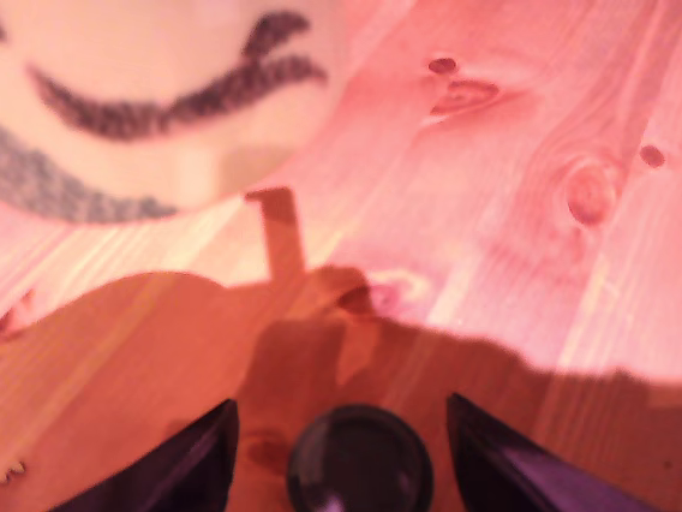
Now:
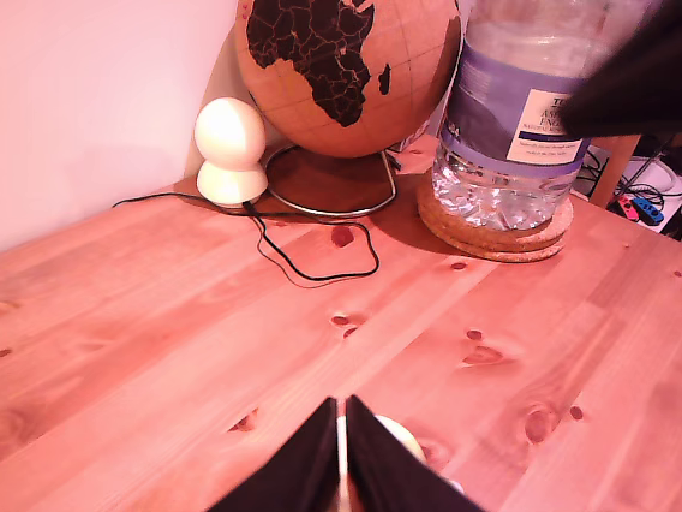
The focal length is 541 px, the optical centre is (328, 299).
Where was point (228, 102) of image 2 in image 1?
out of view
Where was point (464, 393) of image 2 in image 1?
[442, 169]
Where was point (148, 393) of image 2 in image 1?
out of view
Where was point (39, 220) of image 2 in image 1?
out of view
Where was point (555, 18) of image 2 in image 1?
out of view
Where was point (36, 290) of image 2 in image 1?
out of view
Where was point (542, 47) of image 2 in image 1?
out of view
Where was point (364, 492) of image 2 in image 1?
on the gripper
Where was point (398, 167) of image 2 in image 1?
out of view
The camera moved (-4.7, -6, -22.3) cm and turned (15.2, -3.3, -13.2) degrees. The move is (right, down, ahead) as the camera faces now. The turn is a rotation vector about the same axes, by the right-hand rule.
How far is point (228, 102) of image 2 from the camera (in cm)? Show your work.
Match in image 1: out of view, so can't triangulate
Estimated depth ≈ 59.0 cm
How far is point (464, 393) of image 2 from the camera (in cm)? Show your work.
Match in image 1: (442, 169)
Lens distortion: small
Corrected for the turn = (442, 169) rotated by (-15.2, 3.3, 13.2) degrees = (482, 346)
Parallax in y = 346 - 393 = -47 px
Pixels from centre = 346 - 299 = 47 px
Depth = (focal length · move down - pixels from centre · move ahead) / parallax = (541 · (-6) - 47 · (-22.3)) / (-47) = (-3246 - (-1048.1)) / (-47) = -2197.9 / (-47) = 46.8 cm
